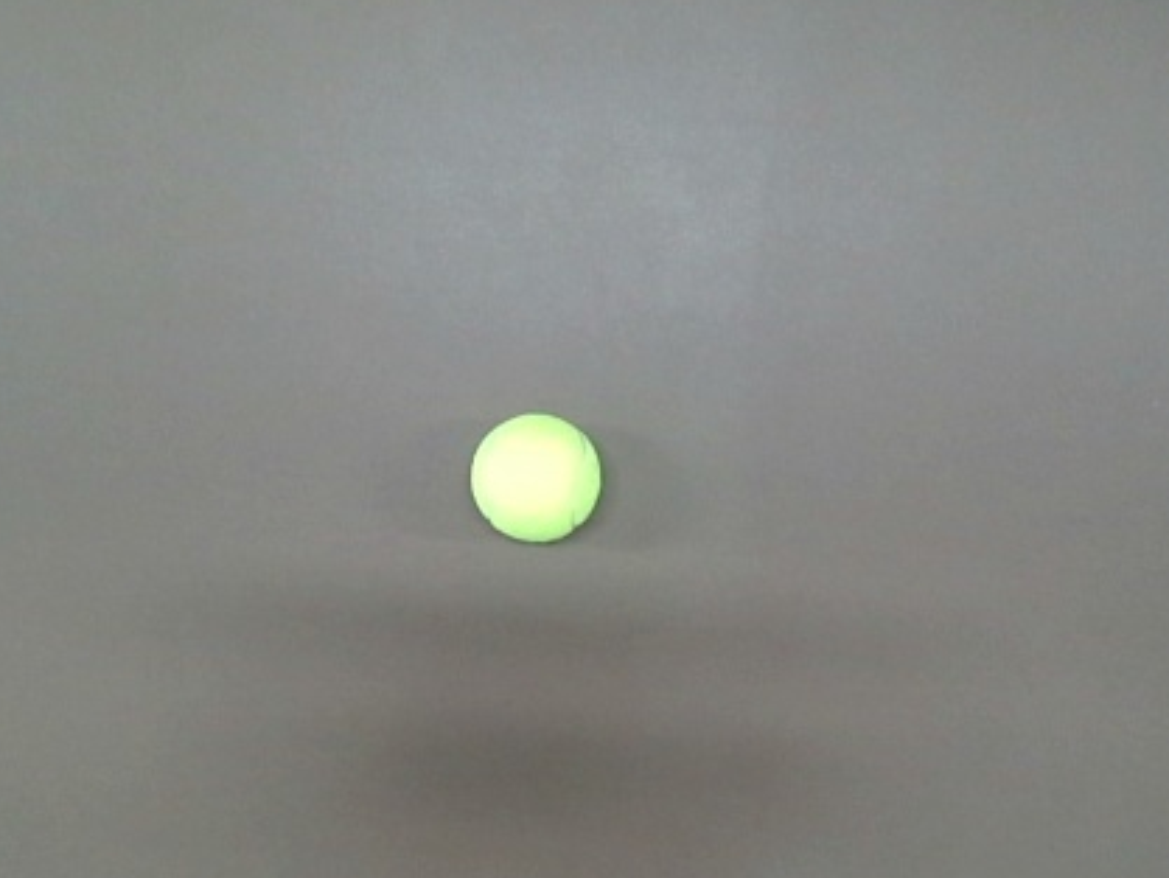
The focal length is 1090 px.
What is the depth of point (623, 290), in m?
0.58
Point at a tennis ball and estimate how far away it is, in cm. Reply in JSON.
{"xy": [534, 481], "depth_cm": 54.2}
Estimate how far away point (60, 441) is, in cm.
59.4
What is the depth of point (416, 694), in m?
0.61
